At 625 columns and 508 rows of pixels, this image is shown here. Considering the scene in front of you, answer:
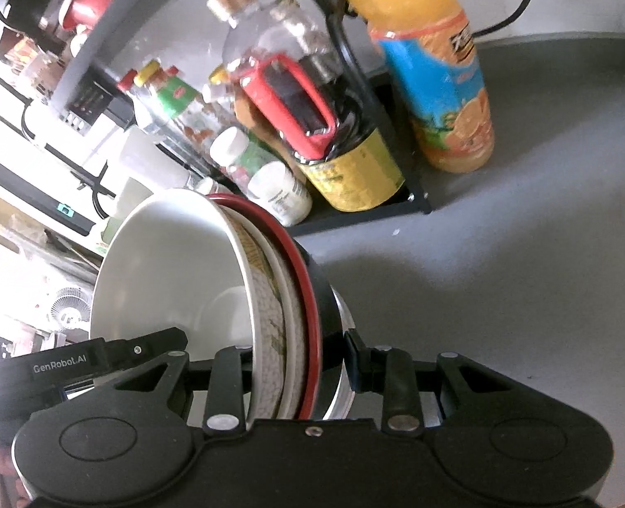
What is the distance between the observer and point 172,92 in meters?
0.267

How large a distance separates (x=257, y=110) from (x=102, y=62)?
0.315m

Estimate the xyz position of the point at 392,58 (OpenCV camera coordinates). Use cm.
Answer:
(6.0, -14.8, 19.3)

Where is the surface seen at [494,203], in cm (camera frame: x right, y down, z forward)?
(17.6, -4.9, 25.8)

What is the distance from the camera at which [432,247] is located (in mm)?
278

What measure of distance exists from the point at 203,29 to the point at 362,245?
353 mm

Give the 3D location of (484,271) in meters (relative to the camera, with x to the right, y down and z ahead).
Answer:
(0.151, 0.015, 0.240)

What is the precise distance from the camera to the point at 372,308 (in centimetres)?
28.6

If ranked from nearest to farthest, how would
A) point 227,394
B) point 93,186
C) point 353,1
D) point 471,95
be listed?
point 227,394 < point 353,1 < point 471,95 < point 93,186

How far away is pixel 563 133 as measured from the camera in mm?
233

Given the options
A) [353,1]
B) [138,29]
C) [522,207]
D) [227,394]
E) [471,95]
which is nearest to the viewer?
[227,394]

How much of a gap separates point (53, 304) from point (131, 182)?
3.184 feet

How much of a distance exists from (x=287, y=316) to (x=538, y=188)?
10.96 inches

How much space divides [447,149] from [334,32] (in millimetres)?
155

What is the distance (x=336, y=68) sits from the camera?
201 mm

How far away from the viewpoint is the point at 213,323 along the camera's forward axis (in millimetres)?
188

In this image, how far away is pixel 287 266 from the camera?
113 mm

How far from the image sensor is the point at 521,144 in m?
0.260

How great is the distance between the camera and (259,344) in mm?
88

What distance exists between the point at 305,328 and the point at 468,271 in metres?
0.201

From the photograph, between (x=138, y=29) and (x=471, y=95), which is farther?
(x=138, y=29)

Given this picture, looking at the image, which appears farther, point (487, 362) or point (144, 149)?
point (144, 149)
